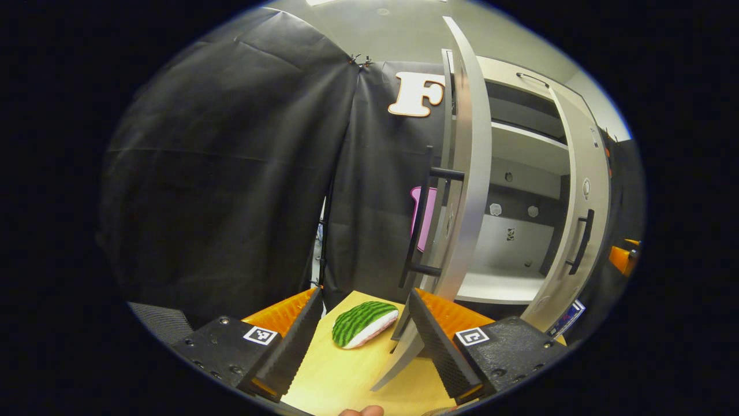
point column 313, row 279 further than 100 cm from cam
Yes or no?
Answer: no
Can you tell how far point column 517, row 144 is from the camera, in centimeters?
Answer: 34.0 cm
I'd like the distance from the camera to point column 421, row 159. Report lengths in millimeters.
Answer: 665 mm
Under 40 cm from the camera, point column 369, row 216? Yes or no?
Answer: no
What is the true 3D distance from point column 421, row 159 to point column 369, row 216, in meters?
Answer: 0.330 m
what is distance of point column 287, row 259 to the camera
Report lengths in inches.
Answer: 21.5 in
